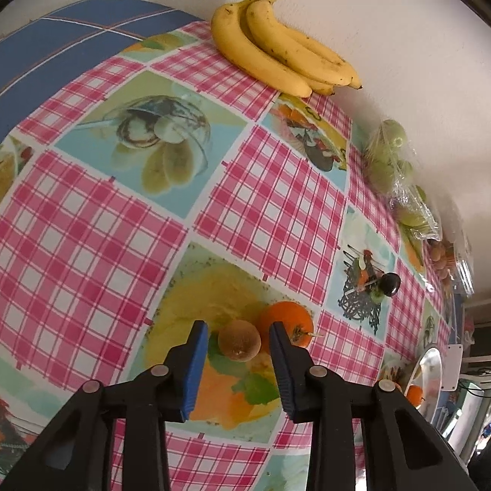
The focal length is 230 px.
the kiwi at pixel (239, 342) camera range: 12cm
